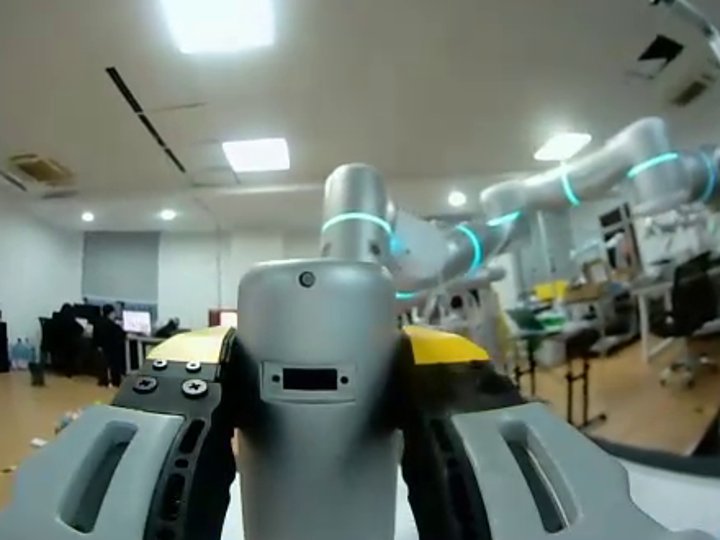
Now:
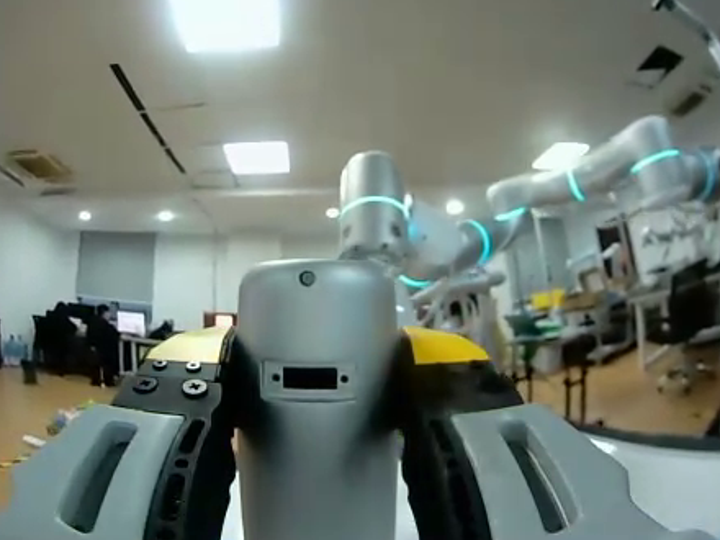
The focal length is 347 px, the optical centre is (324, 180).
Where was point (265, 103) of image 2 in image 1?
[263, 101]
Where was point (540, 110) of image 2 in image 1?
[540, 101]
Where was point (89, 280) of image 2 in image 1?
[94, 280]
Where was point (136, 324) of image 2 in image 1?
[142, 323]
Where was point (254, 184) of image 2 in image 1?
[255, 181]
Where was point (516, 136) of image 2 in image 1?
[516, 128]
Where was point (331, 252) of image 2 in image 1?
[333, 248]
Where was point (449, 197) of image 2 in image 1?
[450, 189]
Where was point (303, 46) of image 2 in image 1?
[298, 43]
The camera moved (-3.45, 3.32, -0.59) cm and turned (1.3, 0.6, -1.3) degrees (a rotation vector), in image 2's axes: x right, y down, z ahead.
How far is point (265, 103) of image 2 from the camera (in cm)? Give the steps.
Match in image 1: (263, 101)
Lens distortion: small
Corrected for the turn = (263, 101) rotated by (-1.3, -0.6, 1.3) degrees = (261, 108)
Parallax in y = 108 - 103 = 5 px, too small to triangulate
Estimated depth: about 262.3 cm
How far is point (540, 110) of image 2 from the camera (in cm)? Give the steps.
Match in image 1: (540, 101)
Lens distortion: too large to triangulate
Estimated depth: about 277.6 cm
